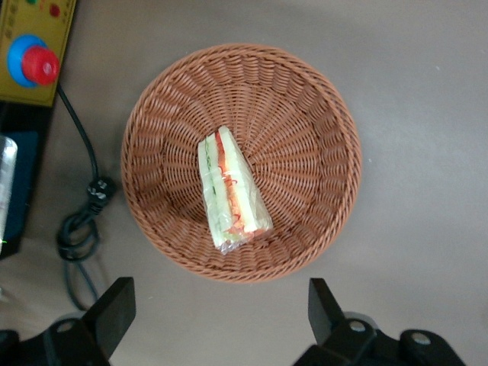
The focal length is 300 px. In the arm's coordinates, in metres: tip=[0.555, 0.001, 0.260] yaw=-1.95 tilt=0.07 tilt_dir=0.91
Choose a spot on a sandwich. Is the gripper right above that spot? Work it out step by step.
Sandwich: at (230, 194)
Going straight down, the gripper lands at: (243, 218)
Offset right in the image ≈ -0.015 m
Offset up in the image ≈ 0.021 m
Image right, in the arm's axes = (cos(yaw), sin(yaw)) = (cos(-1.95), sin(-1.95)) = (-0.370, -0.929)
Image up, in the arm's axes = (-sin(yaw), cos(yaw)) = (0.929, -0.370)
Move = offset right × image right + offset up × image up = -0.015 × (-0.370, -0.929) + 0.021 × (0.929, -0.370) = (0.025, 0.006) m
Target = tip + move = (0.555, 0.001) + (0.025, 0.006) = (0.580, 0.007) m
Length of the move = √(0.025² + 0.006²) = 0.026 m
Lined up (within 0.02 m)? 0.026 ≥ 0.02, so no
